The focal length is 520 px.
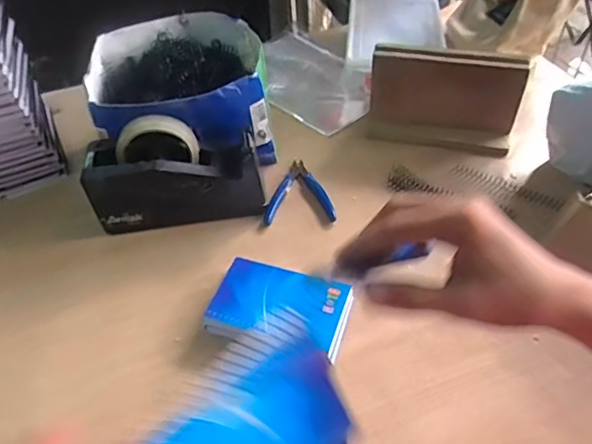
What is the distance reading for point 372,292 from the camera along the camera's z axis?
1.026 feet

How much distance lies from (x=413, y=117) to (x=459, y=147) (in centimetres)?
8.3

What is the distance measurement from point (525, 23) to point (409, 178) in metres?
0.341

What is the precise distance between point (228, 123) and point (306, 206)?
149mm

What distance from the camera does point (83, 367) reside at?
563 mm

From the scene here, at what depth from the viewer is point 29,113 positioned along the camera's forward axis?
2.231 ft

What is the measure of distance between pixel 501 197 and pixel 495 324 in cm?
41.4

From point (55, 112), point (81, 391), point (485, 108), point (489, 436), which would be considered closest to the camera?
point (489, 436)

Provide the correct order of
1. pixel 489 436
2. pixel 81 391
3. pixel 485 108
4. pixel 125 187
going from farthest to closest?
1. pixel 485 108
2. pixel 125 187
3. pixel 81 391
4. pixel 489 436

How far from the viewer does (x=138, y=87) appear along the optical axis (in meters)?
0.686

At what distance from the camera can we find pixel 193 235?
2.124 feet

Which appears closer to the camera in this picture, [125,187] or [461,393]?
[461,393]

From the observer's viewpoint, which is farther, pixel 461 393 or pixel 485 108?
pixel 485 108

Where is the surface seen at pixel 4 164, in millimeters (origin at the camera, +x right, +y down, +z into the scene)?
(-397, -79, 702)

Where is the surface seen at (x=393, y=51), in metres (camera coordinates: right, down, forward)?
(0.139, -0.243, 0.735)

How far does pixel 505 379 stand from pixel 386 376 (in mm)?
115

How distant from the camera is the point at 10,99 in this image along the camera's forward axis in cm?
64.8

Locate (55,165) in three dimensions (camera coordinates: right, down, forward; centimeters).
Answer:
(-35.1, -8.3, 75.3)

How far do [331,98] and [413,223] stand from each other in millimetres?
640

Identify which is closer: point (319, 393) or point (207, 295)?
point (319, 393)

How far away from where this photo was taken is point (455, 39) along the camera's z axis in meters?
0.956

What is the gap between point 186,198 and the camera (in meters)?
0.642

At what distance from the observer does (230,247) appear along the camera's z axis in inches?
24.98
